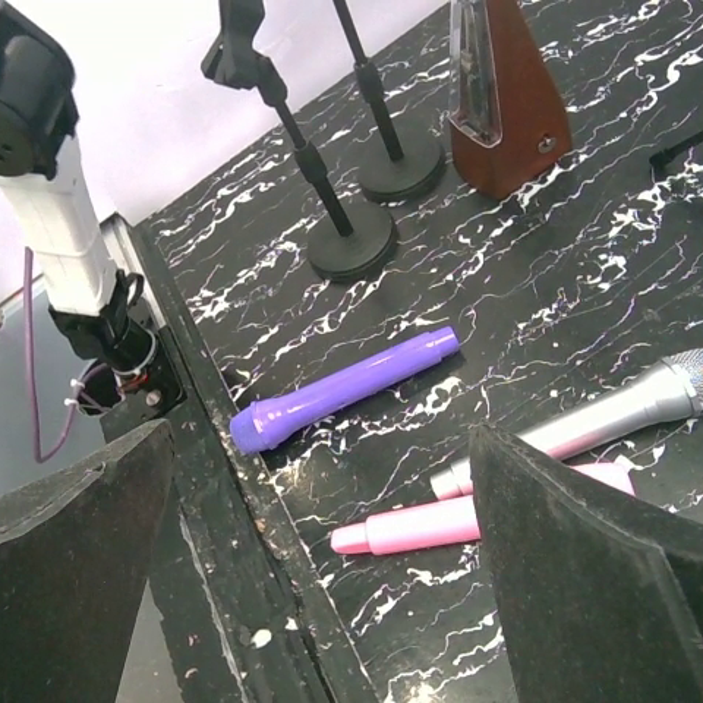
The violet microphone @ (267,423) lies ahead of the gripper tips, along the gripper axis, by 22 cm.
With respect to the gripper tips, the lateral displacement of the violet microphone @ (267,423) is 5 cm left.
